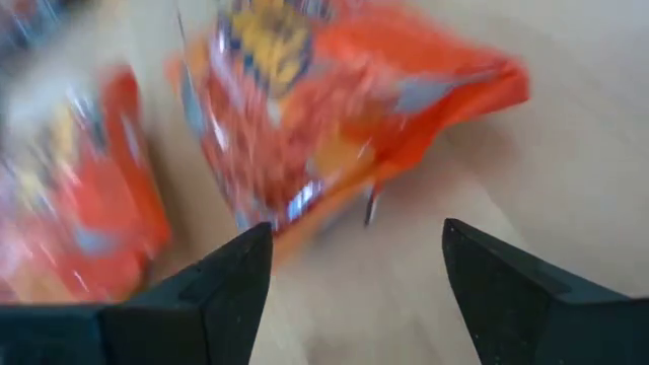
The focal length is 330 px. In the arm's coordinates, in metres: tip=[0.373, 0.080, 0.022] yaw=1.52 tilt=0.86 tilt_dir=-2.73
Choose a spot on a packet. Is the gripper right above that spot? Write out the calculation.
Packet: at (325, 121)
Going straight down, the gripper lands at: (385, 253)
Error right in the image ≈ -0.006 m
Error up in the image ≈ 0.042 m
Image right, in the arm's axes = (cos(yaw), sin(yaw)) = (cos(1.52), sin(1.52)) = (0.051, 0.999)
Image up, in the arm's axes = (-sin(yaw), cos(yaw)) = (-0.999, 0.051)
Move = error right · image right + error up · image up = -0.006 · (0.051, 0.999) + 0.042 · (-0.999, 0.051) = (-0.042, -0.004) m
New position = tip + move = (0.373, 0.080) + (-0.042, -0.004) = (0.331, 0.076) m
Distance to move = √((-0.042)² + (-0.004)²) = 0.042 m
Lined up (within 0.02 m)? 0.042 ≥ 0.02, so no
